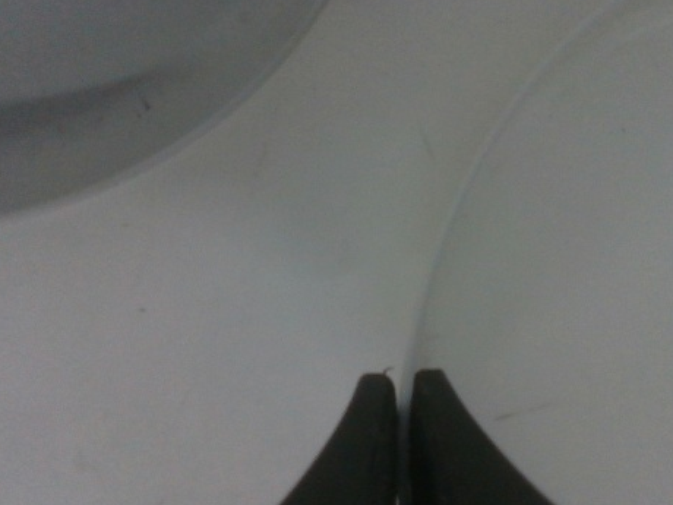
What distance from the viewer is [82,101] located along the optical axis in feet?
0.473

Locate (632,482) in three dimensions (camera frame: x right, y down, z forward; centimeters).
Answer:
(7.1, 5.5, 15.4)

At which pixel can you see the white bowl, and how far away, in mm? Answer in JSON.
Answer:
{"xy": [647, 256], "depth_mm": 149}

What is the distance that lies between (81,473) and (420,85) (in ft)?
0.384

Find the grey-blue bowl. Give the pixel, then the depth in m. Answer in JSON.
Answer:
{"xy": [46, 81], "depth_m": 0.143}

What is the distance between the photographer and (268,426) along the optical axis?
15.8 centimetres

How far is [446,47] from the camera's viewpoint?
15.0 centimetres

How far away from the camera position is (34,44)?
0.142 metres

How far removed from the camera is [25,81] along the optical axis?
14.3 cm

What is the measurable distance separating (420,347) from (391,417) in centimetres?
4.6

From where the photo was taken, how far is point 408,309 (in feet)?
0.518

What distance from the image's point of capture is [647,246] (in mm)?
148

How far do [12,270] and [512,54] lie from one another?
4.75 inches

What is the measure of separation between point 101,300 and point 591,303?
10.9 centimetres

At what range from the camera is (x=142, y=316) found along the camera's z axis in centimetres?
15.2

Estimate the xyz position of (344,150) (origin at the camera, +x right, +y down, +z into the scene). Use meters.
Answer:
(0.002, -0.023, 0.151)
